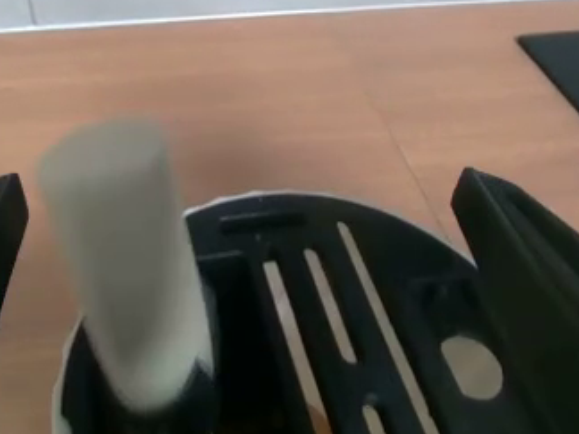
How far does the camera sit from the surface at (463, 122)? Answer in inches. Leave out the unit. 23.1
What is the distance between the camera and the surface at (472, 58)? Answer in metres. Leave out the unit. 0.658
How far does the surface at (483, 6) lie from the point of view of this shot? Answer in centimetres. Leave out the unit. 73.7
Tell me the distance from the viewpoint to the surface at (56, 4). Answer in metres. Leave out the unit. 0.564
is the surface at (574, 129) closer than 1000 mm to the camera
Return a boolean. true
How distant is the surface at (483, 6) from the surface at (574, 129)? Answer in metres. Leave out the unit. 0.216
